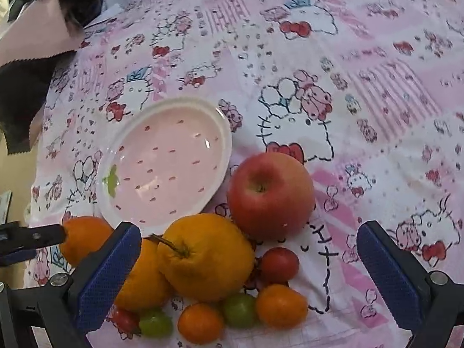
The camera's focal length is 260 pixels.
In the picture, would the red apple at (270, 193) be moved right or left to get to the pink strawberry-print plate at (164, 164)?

Left

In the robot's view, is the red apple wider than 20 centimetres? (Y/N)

N

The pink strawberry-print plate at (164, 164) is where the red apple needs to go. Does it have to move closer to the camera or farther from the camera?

Farther

